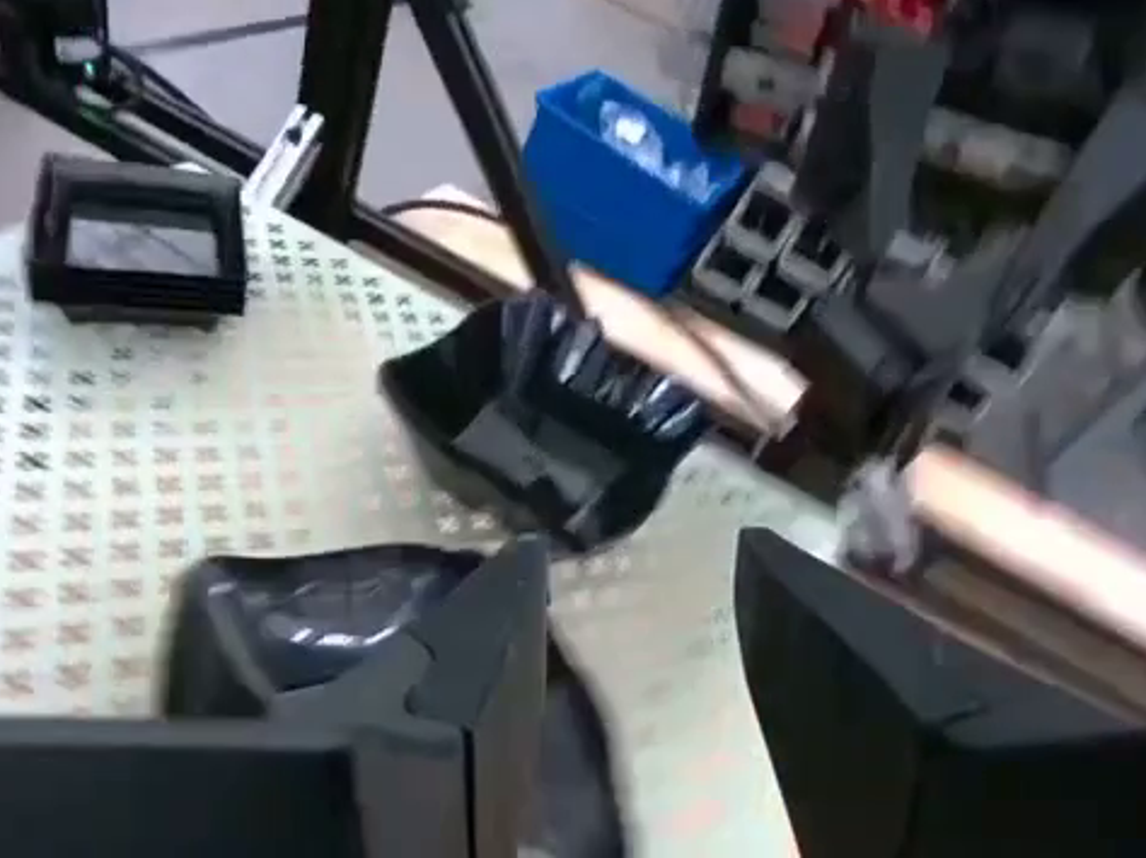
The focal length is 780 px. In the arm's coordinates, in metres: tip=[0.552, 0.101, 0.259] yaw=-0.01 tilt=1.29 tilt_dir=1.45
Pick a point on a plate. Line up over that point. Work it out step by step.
Plate: pixel (327, 629)
Where the gripper would land: below the image
Error right in the image ≈ -0.037 m
Error up in the image ≈ 0.025 m
Image right, in the arm's axes = (cos(yaw), sin(yaw)) = (cos(-0.01), sin(-0.01)) = (1.000, -0.010)
Image up, in the arm's axes = (-sin(yaw), cos(yaw)) = (0.010, 1.000)
Move = error right * image right + error up * image up = -0.037 * (1.000, -0.010) + 0.025 * (0.010, 1.000) = (-0.037, 0.025) m
Goal = tip + move = (0.552, 0.101) + (-0.037, 0.025) = (0.515, 0.126) m
Length of the move = sqrt((-0.037)^2 + 0.025^2) = 0.045 m
Lined up before moving (within 0.02 m)? 0.045 >= 0.02, so no
